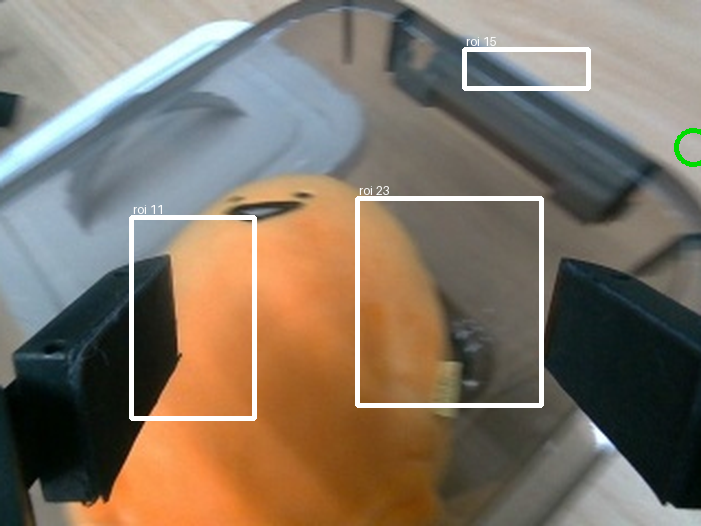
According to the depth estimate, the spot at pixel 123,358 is 73mm from the camera.
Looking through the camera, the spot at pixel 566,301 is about 96mm away.
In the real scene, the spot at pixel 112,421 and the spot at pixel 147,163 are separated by 269mm, point to point.
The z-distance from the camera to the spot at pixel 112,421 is 69mm.
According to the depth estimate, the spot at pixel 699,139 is 300mm from the camera.
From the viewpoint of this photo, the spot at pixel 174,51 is 347mm away.
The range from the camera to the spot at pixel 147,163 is 304mm.
